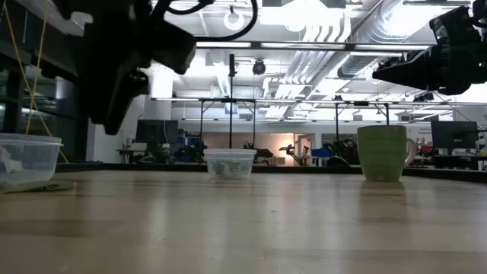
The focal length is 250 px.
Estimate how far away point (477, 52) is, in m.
0.361
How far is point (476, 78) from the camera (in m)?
0.373
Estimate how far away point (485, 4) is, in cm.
37.8
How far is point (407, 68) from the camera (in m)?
0.400
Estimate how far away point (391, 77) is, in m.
0.413
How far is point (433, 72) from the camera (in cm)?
37.4
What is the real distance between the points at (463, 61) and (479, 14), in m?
0.082
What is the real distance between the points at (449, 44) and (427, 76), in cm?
5.7
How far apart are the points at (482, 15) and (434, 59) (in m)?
0.074
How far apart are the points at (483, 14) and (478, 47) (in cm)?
4.6
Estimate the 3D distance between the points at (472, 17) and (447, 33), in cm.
3.1
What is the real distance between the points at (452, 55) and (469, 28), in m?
0.073
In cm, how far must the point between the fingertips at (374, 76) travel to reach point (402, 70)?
4.2
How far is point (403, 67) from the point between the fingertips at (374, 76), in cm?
4.4
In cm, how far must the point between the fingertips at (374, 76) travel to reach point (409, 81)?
5.3
